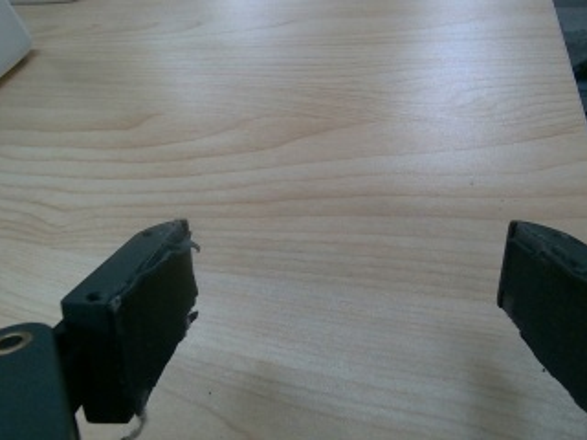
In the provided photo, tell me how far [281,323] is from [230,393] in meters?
0.03

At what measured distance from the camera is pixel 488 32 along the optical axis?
8.21 inches

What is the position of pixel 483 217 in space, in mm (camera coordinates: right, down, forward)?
(67, -1, 137)

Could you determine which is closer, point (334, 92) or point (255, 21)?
point (334, 92)

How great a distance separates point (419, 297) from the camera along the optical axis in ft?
0.40

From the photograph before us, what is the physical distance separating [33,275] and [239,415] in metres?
0.10

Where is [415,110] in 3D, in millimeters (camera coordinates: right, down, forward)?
(55, -49, 178)

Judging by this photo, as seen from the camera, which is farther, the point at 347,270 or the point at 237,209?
the point at 237,209

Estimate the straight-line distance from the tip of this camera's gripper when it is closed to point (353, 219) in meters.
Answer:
0.04

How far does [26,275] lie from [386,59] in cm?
19.0

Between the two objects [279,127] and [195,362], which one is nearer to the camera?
[195,362]

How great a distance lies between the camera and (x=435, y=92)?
0.18m

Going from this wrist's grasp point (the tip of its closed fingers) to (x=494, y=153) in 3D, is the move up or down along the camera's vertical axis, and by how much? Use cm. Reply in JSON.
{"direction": "up", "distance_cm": 3.3}

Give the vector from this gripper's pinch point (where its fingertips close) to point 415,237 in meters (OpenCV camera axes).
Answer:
(0.028, 0.000, 0.025)

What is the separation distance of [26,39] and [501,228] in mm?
302

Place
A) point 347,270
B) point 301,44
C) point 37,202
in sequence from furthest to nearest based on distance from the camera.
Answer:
1. point 301,44
2. point 37,202
3. point 347,270

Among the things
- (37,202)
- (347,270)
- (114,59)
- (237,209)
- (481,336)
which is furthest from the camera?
(114,59)

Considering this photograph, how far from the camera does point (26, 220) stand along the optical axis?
0.573 ft

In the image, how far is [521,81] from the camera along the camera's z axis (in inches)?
7.04

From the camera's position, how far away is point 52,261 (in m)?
0.16

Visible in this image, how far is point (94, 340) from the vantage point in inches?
2.57

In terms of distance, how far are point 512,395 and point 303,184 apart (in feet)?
0.33

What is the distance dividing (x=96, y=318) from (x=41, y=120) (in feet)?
0.67

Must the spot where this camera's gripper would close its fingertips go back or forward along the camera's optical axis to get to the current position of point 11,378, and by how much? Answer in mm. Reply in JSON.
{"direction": "back", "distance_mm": 57}

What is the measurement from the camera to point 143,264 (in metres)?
0.07

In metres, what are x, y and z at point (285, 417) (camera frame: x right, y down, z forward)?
(-0.002, 0.054, 0.108)

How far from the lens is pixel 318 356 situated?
0.12 m
